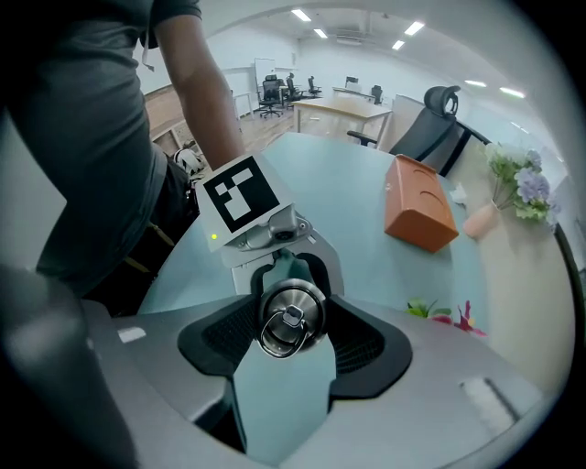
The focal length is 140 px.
Of pixel 344,276 and pixel 277,169, which has the smaller depth?
pixel 344,276
Of pixel 397,240 and pixel 177,281, which has the smaller depth?
pixel 177,281
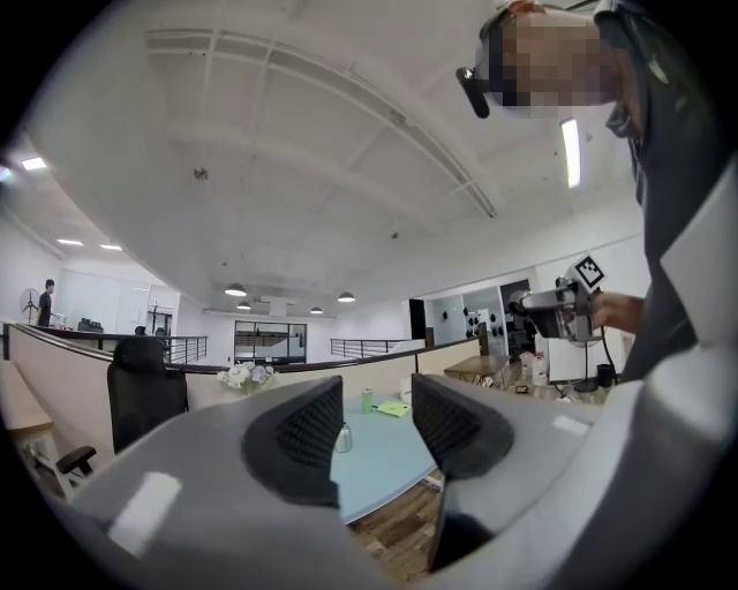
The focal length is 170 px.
Of pixel 471,220 and pixel 256,207, which has the smaller depth?
pixel 256,207
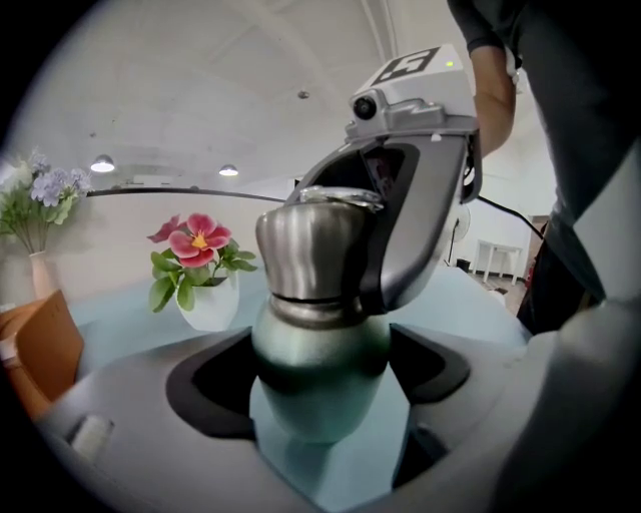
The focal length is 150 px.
Of pixel 428,322 and pixel 250,122, which has the smaller depth?
pixel 428,322
